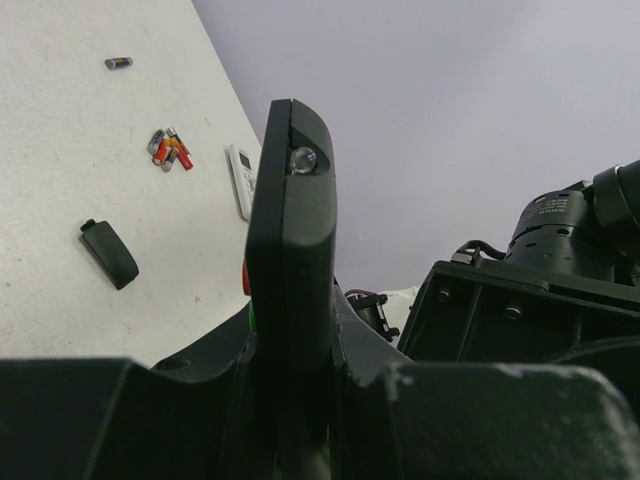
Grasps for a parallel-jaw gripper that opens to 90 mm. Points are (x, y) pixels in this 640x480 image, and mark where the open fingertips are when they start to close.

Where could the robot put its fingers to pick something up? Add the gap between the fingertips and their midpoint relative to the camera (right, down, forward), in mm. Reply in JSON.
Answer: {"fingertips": [[74, 271], [124, 229]], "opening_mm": 73, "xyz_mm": [-181, 3, 327]}

